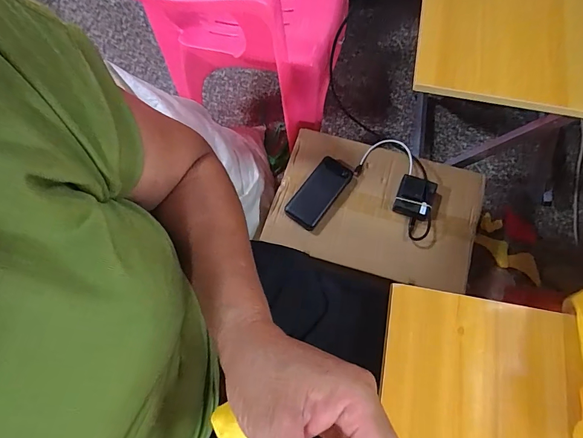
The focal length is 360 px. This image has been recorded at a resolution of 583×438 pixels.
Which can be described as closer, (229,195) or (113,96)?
(113,96)

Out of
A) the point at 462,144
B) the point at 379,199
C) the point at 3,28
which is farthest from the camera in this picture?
the point at 462,144

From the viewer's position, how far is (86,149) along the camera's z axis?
0.201 m

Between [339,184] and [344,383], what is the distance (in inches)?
23.21

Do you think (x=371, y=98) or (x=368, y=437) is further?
(x=371, y=98)

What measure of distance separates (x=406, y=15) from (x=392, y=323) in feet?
3.583

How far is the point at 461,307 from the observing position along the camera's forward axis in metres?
0.379

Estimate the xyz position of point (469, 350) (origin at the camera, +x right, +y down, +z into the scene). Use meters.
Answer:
(0.180, 0.133, 0.360)

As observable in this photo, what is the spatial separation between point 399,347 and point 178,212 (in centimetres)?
25.5

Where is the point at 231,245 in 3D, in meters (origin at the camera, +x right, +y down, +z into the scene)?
(-0.045, 0.020, 0.275)

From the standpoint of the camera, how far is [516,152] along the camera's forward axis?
3.207 ft

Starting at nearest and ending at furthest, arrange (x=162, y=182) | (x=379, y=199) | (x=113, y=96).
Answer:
(x=113, y=96)
(x=162, y=182)
(x=379, y=199)

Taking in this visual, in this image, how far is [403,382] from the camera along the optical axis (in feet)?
1.177

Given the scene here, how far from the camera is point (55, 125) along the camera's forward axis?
0.605 ft

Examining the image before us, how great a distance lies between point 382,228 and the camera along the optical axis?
751 mm

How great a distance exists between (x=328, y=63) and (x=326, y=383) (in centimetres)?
71.9

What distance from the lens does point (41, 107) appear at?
0.178m

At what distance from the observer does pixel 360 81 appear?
1.126 meters

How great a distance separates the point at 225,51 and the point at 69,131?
2.022 ft

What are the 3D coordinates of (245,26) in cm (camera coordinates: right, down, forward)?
(-7.5, -31.9, 60.9)

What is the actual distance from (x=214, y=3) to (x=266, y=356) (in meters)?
0.567

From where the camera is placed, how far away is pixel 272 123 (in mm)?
1029

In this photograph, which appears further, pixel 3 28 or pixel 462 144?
pixel 462 144
